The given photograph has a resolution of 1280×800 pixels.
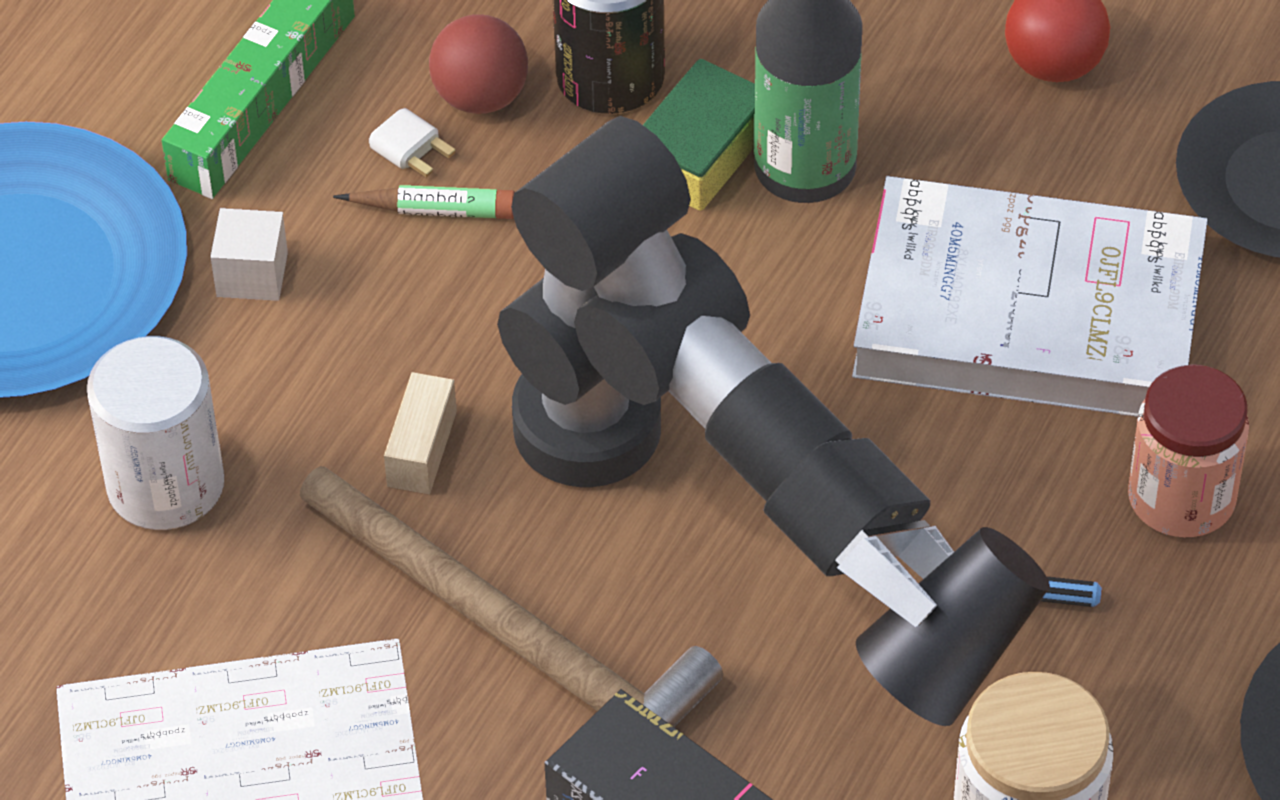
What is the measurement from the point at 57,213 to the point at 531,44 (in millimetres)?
346

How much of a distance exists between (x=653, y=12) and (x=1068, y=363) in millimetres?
367

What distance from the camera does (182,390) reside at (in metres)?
2.522

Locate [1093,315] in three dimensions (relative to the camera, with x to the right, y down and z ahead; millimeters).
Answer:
(290, -54, 2646)

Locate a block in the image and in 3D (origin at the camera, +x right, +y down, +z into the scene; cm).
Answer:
[420, 433], at (-13.7, 2.1, 259.4)

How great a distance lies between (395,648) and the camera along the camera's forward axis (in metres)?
2.538

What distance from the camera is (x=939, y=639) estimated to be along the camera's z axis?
238.2 cm

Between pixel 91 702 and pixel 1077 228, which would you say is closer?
pixel 91 702

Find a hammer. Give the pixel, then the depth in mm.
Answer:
(503, 609), 2524 mm

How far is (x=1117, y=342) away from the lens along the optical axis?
2.633 meters

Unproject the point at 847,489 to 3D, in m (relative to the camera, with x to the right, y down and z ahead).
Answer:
(0.120, 0.052, 2.389)

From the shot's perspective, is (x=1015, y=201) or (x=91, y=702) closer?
(x=91, y=702)

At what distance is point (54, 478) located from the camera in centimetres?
261.9

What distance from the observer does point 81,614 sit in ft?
8.386

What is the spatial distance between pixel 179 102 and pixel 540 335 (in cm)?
42.4

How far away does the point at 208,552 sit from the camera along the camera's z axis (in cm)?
258.3

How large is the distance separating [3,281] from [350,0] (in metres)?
0.318

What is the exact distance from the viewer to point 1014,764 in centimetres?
232.1
